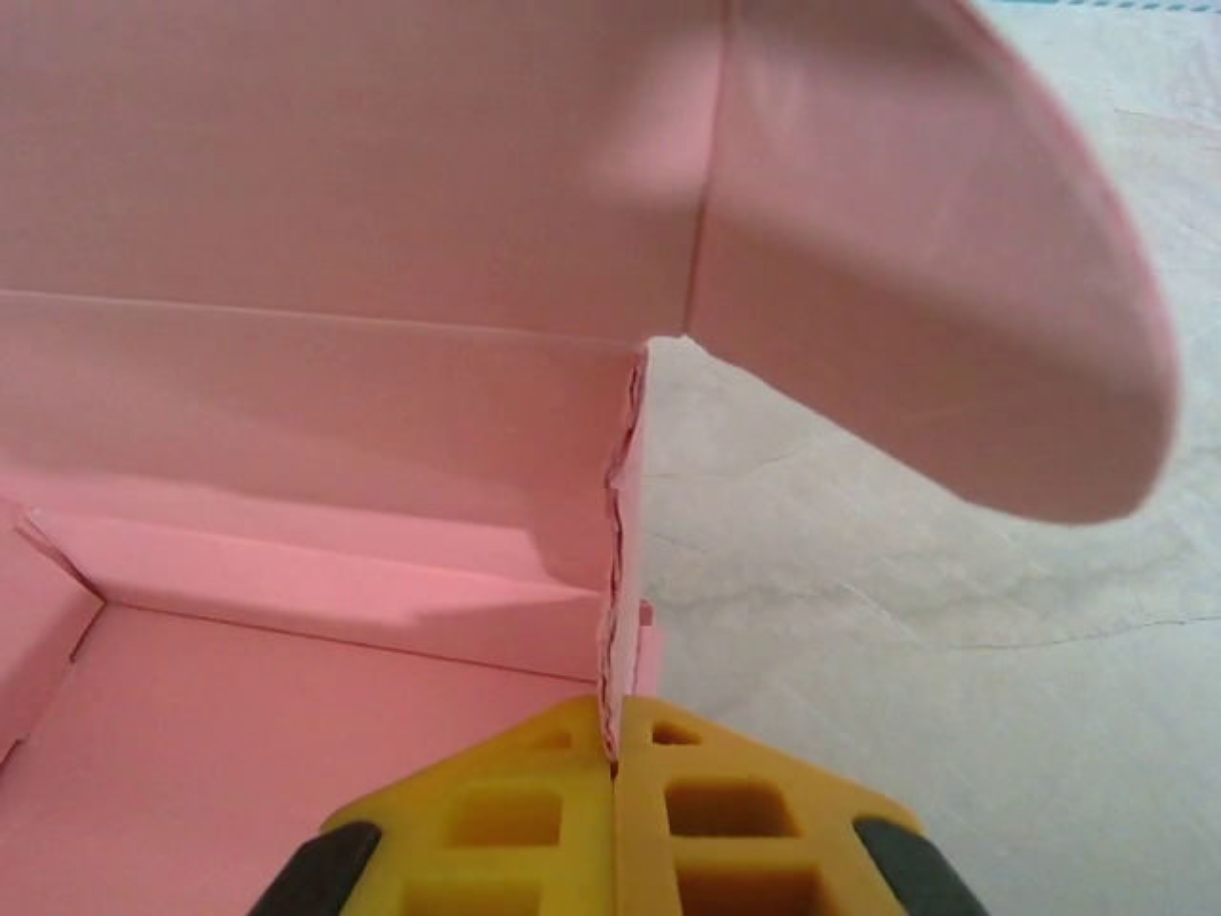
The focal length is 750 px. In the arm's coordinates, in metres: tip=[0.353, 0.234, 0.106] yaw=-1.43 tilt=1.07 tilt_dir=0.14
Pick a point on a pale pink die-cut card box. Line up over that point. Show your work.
Pale pink die-cut card box: pixel (409, 333)
Where the gripper would land: (611, 851)
Gap right in the picture ≈ -0.026 m
Gap up in the picture ≈ 0.043 m
Picture right, in the arm's axes = (cos(yaw), sin(yaw)) = (cos(-1.43), sin(-1.43)) = (0.140, -0.990)
Picture up, in the arm's axes = (-sin(yaw), cos(yaw)) = (0.990, 0.140)
Move = gap right × picture right + gap up × picture up = -0.026 × (0.140, -0.990) + 0.043 × (0.990, 0.140) = (0.039, 0.032) m
New position = tip + move = (0.353, 0.234) + (0.039, 0.032) = (0.392, 0.266) m
Distance to move = √(0.039² + 0.032²) = 0.050 m
Lined up before the move (within 0.02 m)? 0.050 ≥ 0.02, so no
